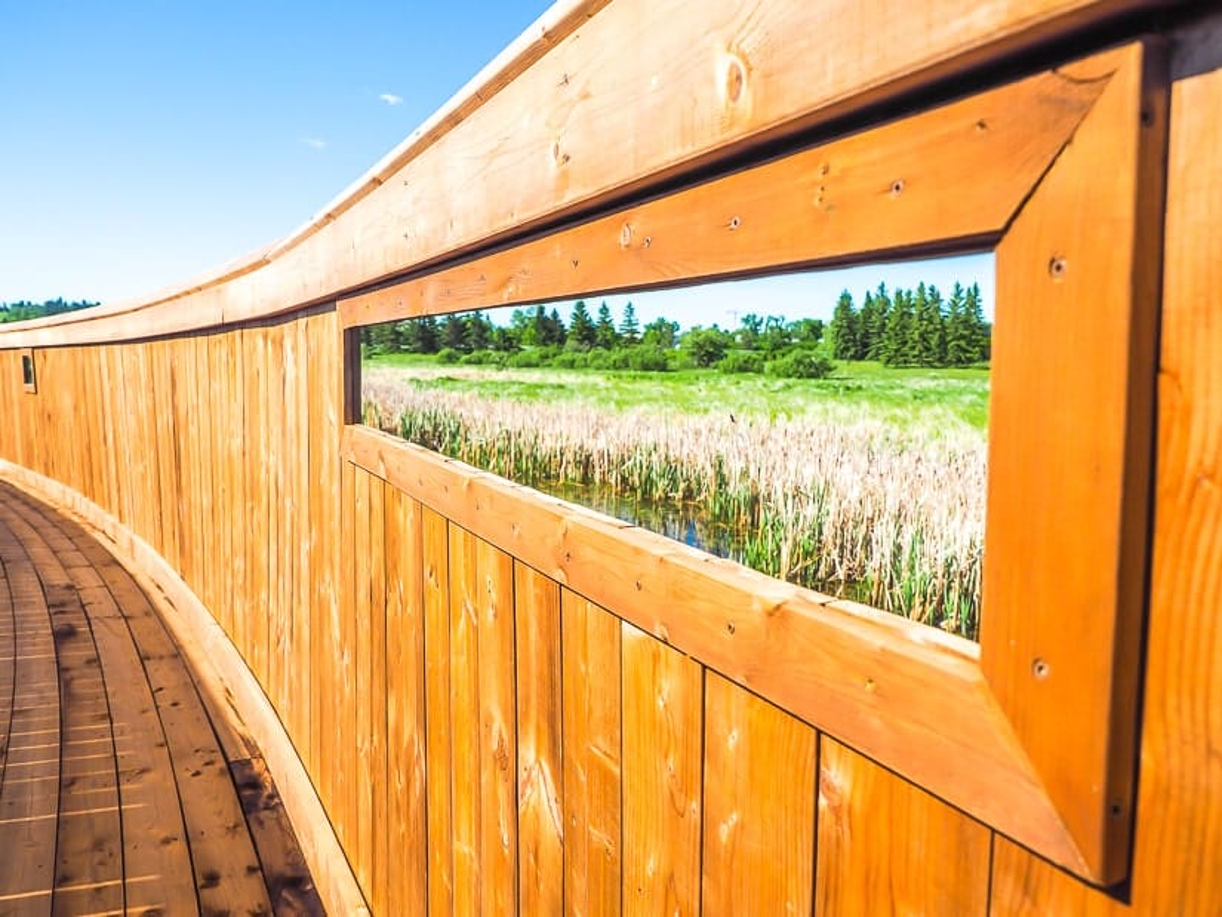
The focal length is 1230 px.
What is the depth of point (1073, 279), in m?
0.74
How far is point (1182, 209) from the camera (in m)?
0.70
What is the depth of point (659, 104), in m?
1.07
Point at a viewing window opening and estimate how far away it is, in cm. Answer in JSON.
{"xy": [735, 419], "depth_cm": 118.8}
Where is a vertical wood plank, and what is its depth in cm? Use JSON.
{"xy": [362, 682], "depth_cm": 219.9}
